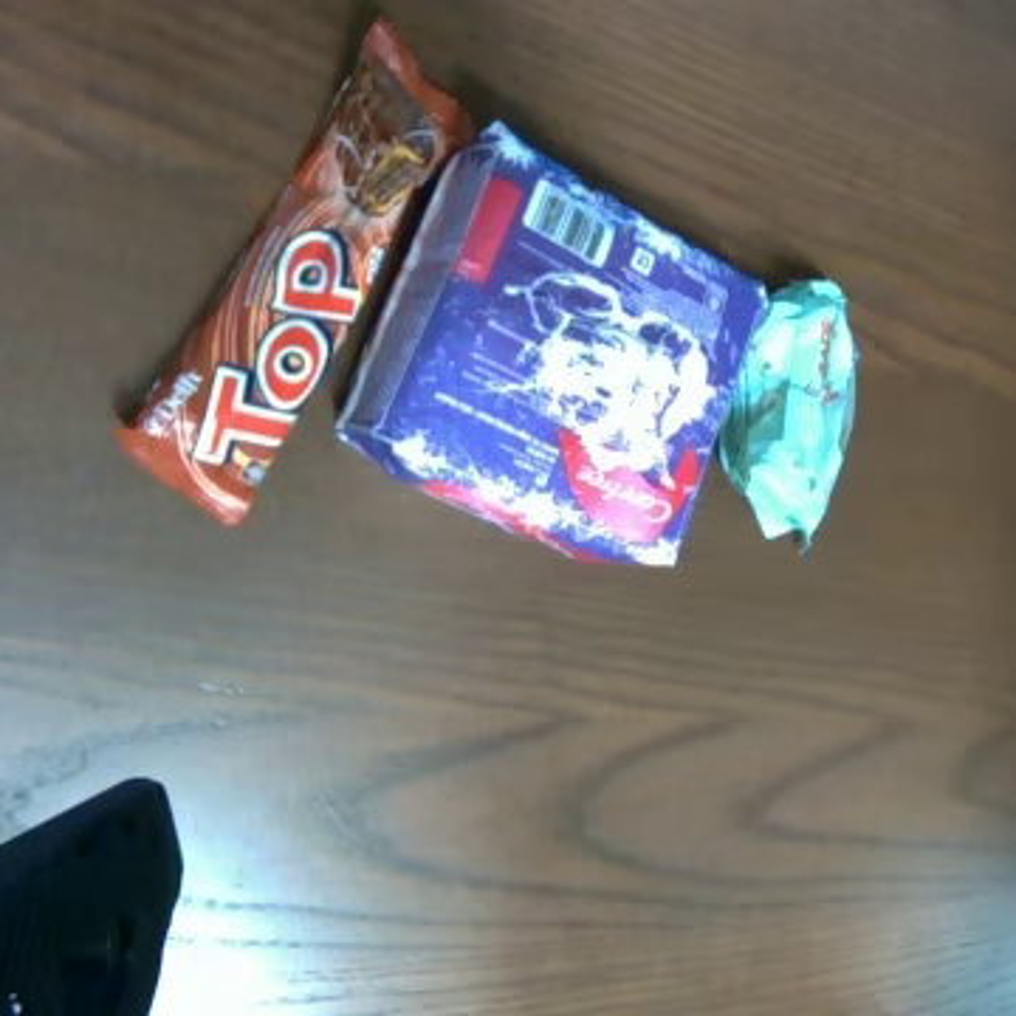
Quick check: width of the purple snack pack seen at (x=551, y=368)? (Unit: centimeters)
roughly 12.9 cm

How far is the red snack packet seen at (x=224, y=399) from the teal wrapper seen at (x=788, y=424)? (Unit: centimeters)
roughly 21.7 cm

Estimate how far from the lens the purple snack pack seen at (x=551, y=368) is. (Unit: centimeters)
roughly 31.7 cm

